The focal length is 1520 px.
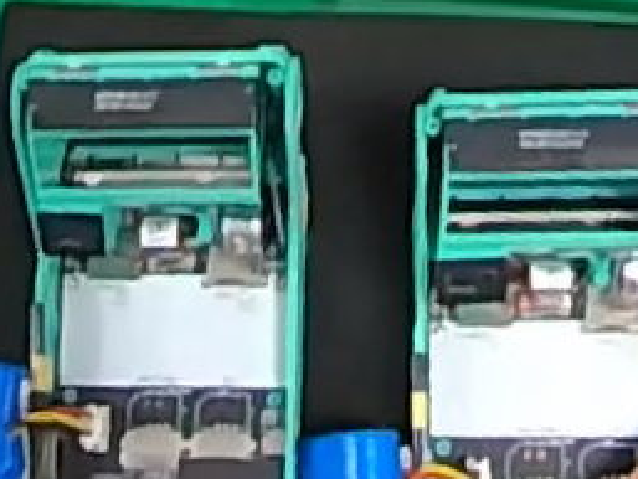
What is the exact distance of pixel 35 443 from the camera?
16.64 inches

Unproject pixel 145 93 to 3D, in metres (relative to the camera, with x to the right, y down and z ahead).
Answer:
(-0.045, -0.038, 0.396)

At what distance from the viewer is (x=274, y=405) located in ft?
1.42

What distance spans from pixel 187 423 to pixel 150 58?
0.10 meters

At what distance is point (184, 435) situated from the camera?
43.1 centimetres

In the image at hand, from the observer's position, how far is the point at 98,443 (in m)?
0.43

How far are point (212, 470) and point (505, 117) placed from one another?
0.13 metres

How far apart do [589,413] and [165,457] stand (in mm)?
119

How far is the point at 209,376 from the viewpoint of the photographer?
0.44m

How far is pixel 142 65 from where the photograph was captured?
15.72 inches

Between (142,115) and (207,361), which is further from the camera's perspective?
(207,361)

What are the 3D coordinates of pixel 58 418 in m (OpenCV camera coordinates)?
(-0.072, 0.050, 0.418)

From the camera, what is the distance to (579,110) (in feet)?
1.29

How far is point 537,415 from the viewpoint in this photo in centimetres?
43.1

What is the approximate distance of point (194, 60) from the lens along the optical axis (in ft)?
1.32

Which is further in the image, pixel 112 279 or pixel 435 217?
pixel 112 279

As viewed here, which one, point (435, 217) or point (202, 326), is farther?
point (202, 326)

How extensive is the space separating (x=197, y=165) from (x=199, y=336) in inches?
1.98

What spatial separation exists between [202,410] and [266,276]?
0.140 ft

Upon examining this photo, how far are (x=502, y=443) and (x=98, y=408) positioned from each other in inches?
4.52

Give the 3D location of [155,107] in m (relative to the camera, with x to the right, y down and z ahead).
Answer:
(-0.043, -0.034, 0.397)
